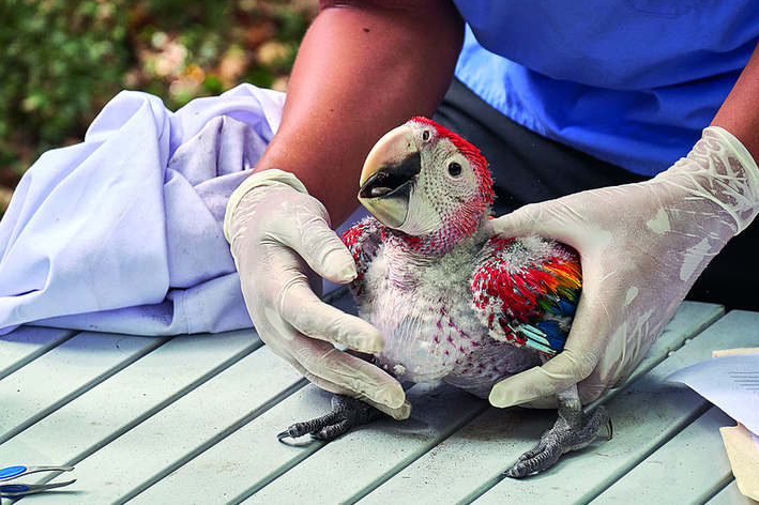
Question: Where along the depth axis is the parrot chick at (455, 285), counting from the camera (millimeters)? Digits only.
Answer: 720

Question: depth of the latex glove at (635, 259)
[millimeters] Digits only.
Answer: 742

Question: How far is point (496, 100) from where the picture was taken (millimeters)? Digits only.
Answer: 981

